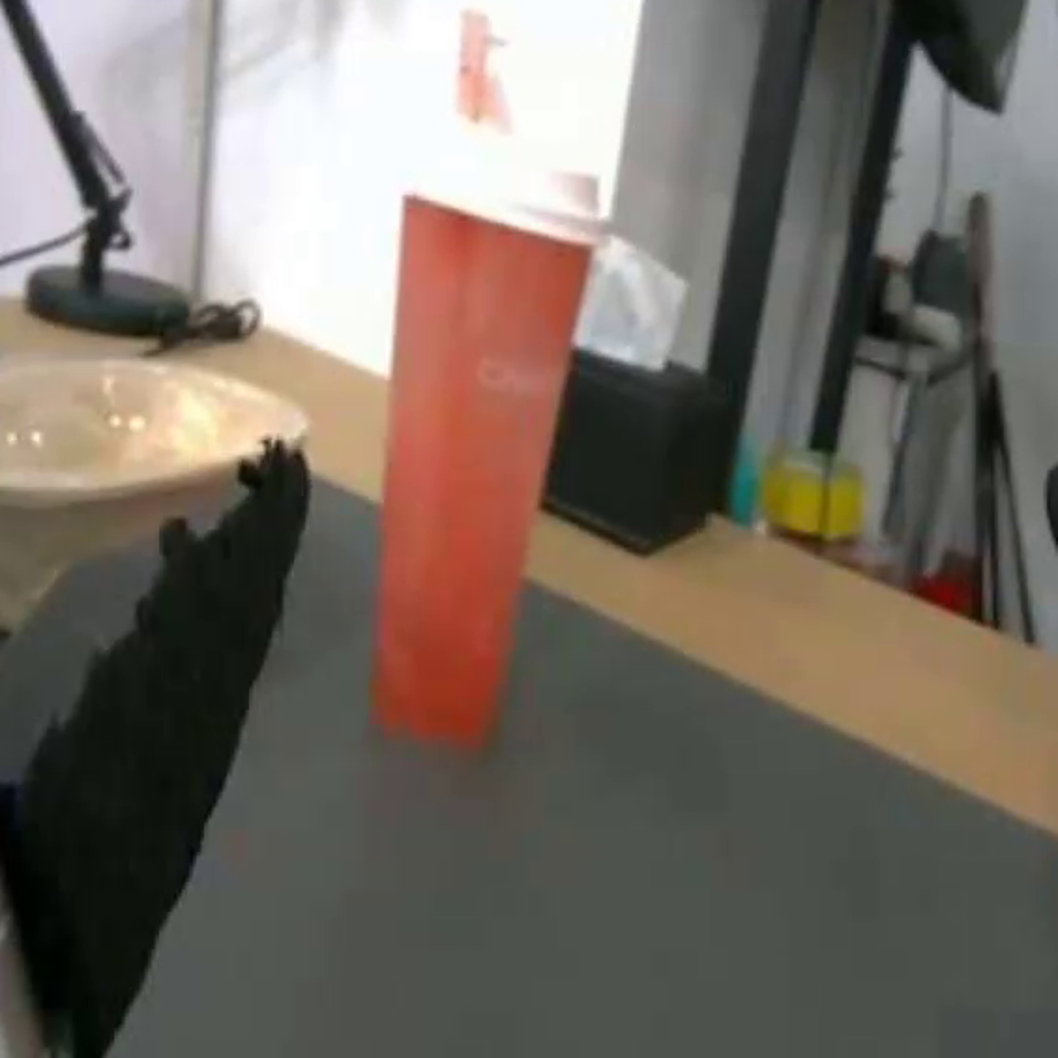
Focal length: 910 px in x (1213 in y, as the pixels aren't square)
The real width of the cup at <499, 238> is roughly 7 centimetres.
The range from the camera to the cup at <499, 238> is 34 centimetres.
